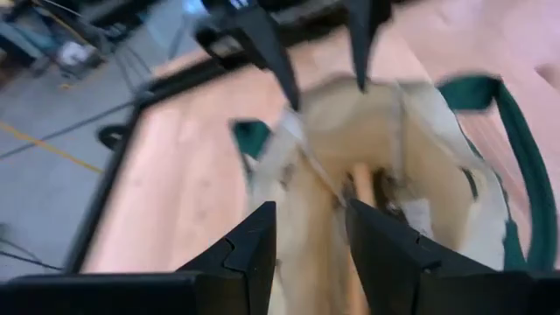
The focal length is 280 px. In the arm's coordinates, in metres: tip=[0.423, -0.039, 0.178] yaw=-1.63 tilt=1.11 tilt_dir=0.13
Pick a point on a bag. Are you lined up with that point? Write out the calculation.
Bag: at (341, 134)
Spot straight below the gripper: below the picture
Error right in the picture ~ 0.011 m
Error up in the picture ~ 0.128 m
Picture right, in the arm's axes = (cos(yaw), sin(yaw)) = (cos(-1.63), sin(-1.63)) = (-0.059, -0.998)
Picture up, in the arm's axes = (-sin(yaw), cos(yaw)) = (0.998, -0.059)
Move = error right * picture right + error up * picture up = 0.011 * (-0.059, -0.998) + 0.128 * (0.998, -0.059) = (0.127, -0.019) m
New position = tip + move = (0.423, -0.039) + (0.127, -0.019) = (0.550, -0.058) m
Distance to move = sqrt(0.127**2 + (-0.019)**2) = 0.128 m
Lined up (within 0.02 m)? 0.128 >= 0.02, so no
